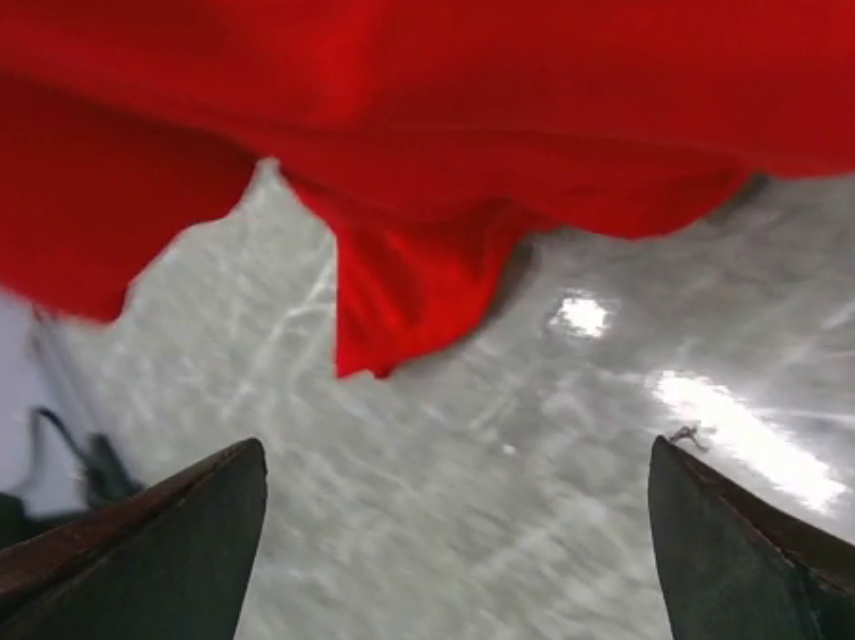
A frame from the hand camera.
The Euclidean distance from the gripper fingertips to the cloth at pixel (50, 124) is 98 millimetres.
